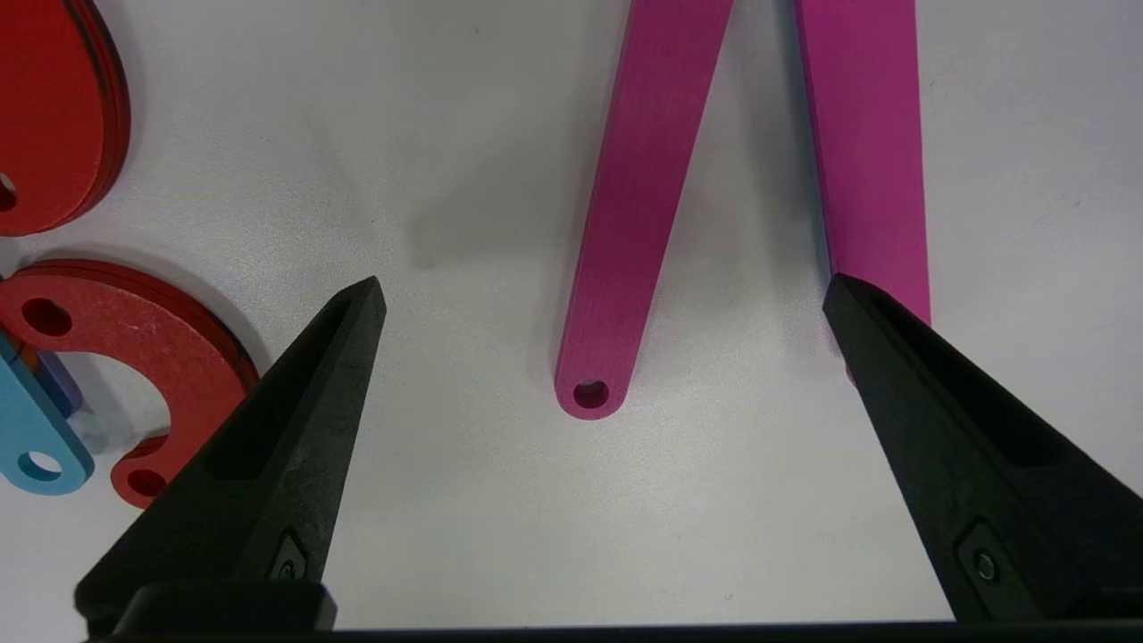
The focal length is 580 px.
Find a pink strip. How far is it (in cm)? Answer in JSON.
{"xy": [676, 28], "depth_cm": 10.9}
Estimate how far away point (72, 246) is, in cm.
13.1
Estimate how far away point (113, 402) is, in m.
0.15
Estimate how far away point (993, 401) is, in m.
0.09
